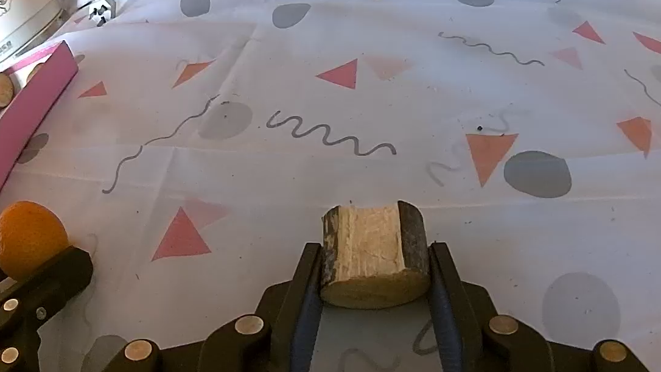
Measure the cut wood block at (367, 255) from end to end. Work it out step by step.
True size ≈ 3.0 cm
Edge pixels: (324, 257), (428, 253)
Size in the image = √((428 - 324)² + (257 - 253)²) = 104 px
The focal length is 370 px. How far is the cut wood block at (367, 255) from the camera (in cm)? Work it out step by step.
Depth = focal length · true size / size in the image = 370 · 3.0 / 104 = 10.7 cm
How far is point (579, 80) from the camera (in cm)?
19.6
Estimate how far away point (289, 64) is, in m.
0.22
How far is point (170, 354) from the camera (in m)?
0.07
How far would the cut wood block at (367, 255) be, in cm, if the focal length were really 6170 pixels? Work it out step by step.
Depth = focal length · true size / size in the image = 6170 · 3.0 / 104 = 178.0 cm
